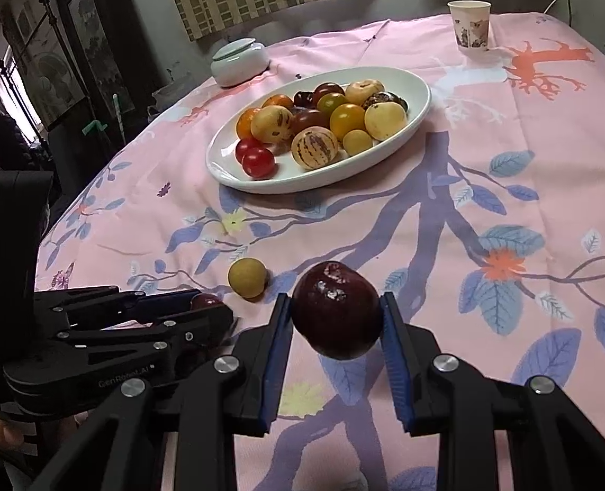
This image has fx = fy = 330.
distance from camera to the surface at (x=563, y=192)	0.18 m
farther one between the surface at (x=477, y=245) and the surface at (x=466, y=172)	the surface at (x=466, y=172)
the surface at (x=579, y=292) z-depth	0.13 m
